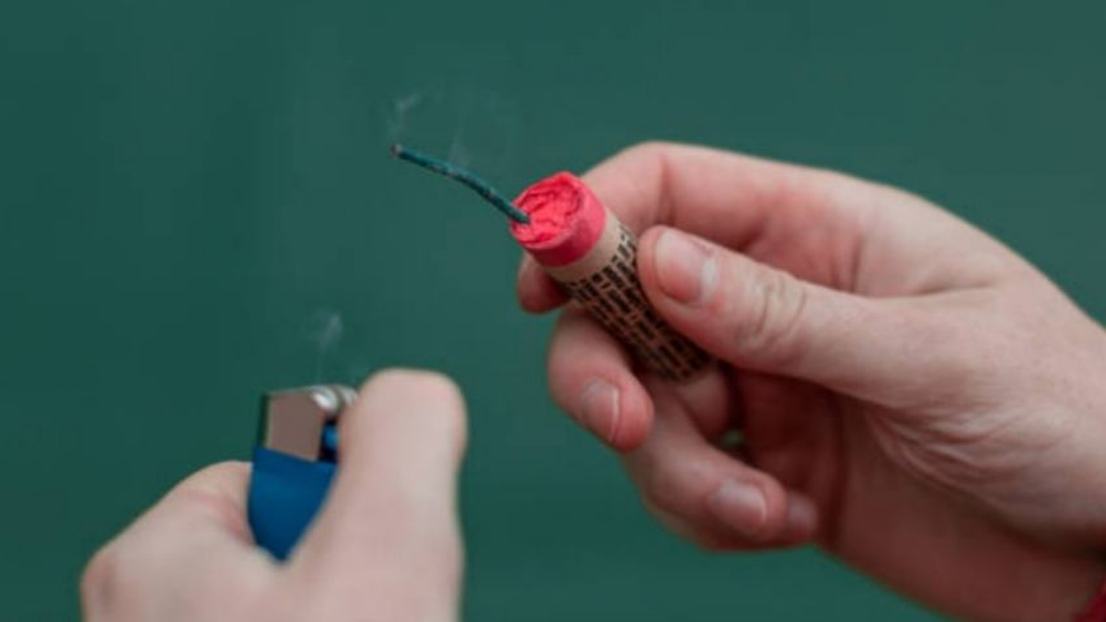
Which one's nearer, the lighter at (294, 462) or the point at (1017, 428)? the lighter at (294, 462)
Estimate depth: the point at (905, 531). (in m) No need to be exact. about 0.58 m
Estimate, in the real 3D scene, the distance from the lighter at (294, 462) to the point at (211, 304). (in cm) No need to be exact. about 18 cm
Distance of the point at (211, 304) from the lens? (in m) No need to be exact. about 0.57 m
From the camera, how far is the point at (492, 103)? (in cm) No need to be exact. about 59 cm
